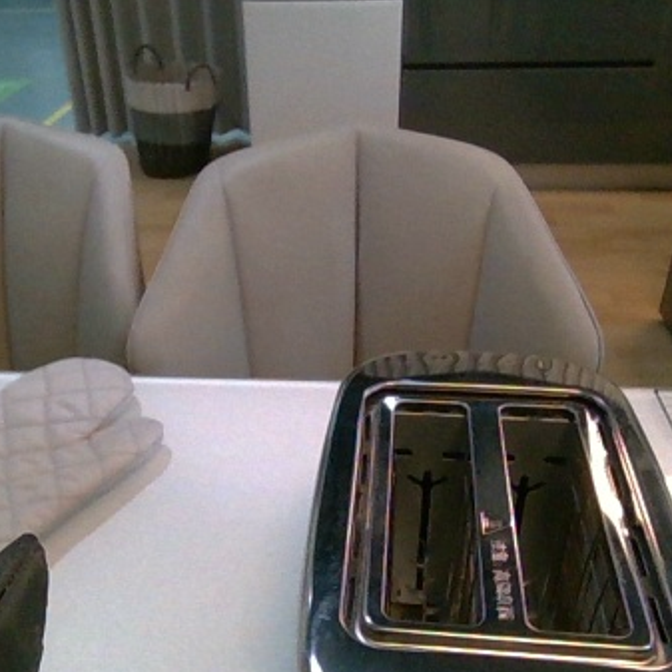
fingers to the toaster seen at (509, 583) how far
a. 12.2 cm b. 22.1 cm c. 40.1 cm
b
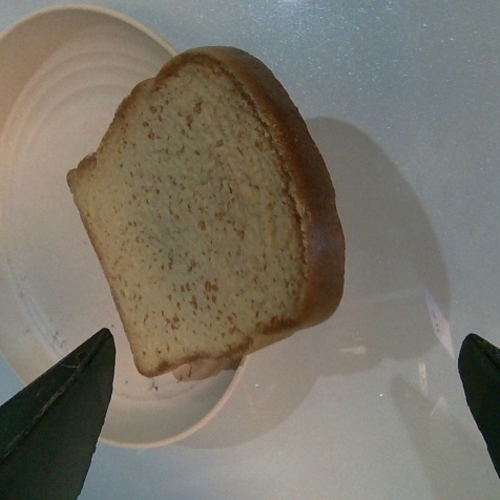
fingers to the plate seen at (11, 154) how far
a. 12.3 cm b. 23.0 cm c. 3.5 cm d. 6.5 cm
b
